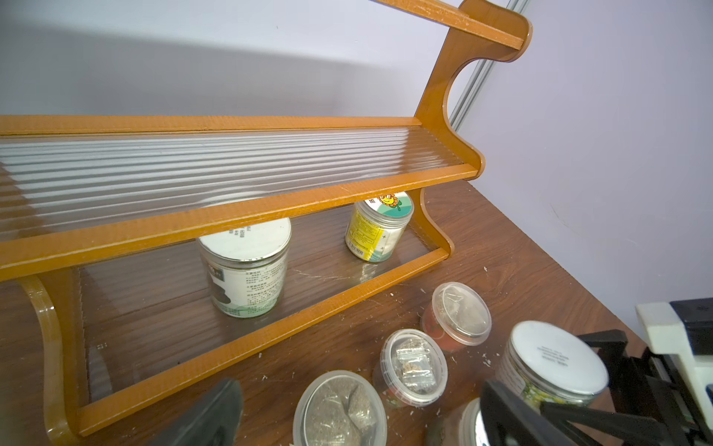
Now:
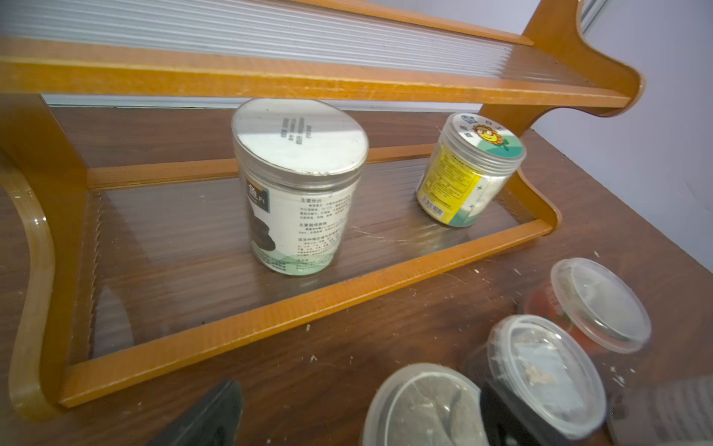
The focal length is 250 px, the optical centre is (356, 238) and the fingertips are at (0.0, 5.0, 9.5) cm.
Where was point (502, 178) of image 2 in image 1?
[399, 229]
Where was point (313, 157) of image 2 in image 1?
[252, 248]
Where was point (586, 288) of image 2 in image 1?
[455, 303]
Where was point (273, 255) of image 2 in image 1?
[229, 306]
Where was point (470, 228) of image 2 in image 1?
[386, 261]
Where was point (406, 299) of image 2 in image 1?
[335, 323]
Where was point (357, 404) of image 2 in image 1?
[298, 405]
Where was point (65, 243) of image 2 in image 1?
[63, 318]
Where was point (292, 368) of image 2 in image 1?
[248, 387]
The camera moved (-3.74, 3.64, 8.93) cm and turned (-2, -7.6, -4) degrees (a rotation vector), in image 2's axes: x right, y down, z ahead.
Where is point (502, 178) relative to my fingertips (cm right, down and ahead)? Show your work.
Same point in image 1: (399, 229)
Lens distortion: small
With the camera's turn undone = (399, 229) rotated by (2, 7.6, 4) degrees = (435, 224)
Parallax in x = 435 − 502 = -67 px
Pixels from centre = 435 − 356 = 79 px
Depth = (focal length × move right − pixels from centre × move ahead) ÷ parallax = (250 × (-3.74) − 79 × 8.93) ÷ (-67) = (-935 − 705.47) ÷ (-67) = -1640.47 ÷ (-67) = 24.5 cm
Right of the camera ≈ 14.3 cm
Down from the camera ≈ -5.6 cm
Offset = (right, down, depth) − fingertips = (14.3, -5.6, 24.5) − (0.0, 5.0, 9.5) = (14.3, -10.6, 15.0) cm
Between the fingers? no
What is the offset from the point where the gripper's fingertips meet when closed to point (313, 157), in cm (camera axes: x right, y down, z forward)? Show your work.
Same point in image 1: (252, 248)
Lens distortion: small, but non-square pixels can throw off triangulation
Depth by eye ≈ 15.0 cm
Right of the camera ≈ -2.6 cm
Down from the camera ≈ -4.6 cm
Offset = (right, down, depth) − fingertips = (-2.6, -4.6, 15.0) − (0.0, 5.0, 9.5) = (-2.6, -9.6, 5.5) cm
Between the fingers? no
